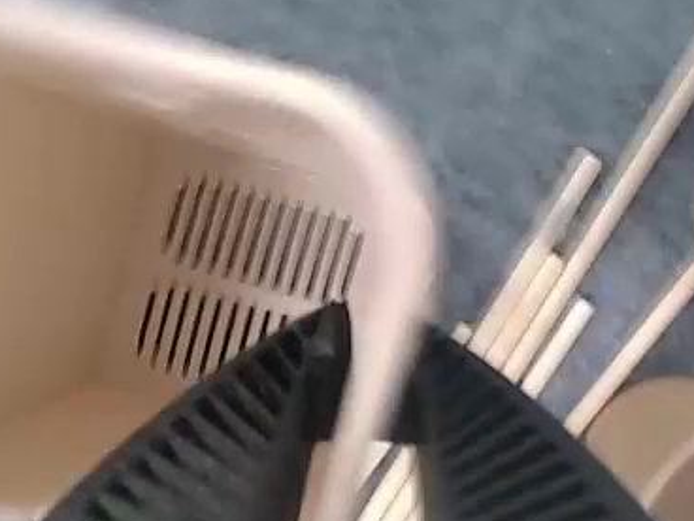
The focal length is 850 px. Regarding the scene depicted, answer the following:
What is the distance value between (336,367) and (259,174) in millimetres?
129

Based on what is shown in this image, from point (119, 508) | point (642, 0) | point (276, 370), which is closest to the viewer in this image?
point (119, 508)

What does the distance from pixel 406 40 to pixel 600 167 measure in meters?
0.07

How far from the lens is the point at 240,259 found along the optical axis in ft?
0.80

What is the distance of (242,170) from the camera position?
9.51 inches

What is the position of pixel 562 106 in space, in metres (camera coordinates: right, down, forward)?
(0.060, -0.043, 0.230)

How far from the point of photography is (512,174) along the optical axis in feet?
0.76

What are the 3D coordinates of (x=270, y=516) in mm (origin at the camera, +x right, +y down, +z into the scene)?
(-8, 28, 97)

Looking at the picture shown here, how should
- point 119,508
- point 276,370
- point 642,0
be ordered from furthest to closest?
point 642,0 > point 276,370 > point 119,508

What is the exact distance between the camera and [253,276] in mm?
242

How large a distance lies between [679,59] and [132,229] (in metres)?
0.16

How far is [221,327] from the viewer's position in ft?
0.79

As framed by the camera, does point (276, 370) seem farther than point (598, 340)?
No

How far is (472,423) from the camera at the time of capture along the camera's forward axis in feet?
0.35

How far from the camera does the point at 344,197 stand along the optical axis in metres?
0.24

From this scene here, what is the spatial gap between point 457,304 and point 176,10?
0.377ft

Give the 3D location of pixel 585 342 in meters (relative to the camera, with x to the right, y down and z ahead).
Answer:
(0.066, 0.023, 0.234)

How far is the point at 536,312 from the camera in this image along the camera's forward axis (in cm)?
23.3

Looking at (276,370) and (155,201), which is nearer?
(276,370)

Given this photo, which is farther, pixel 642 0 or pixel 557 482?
pixel 642 0

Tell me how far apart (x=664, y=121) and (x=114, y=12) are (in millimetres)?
157

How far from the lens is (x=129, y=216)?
0.24m
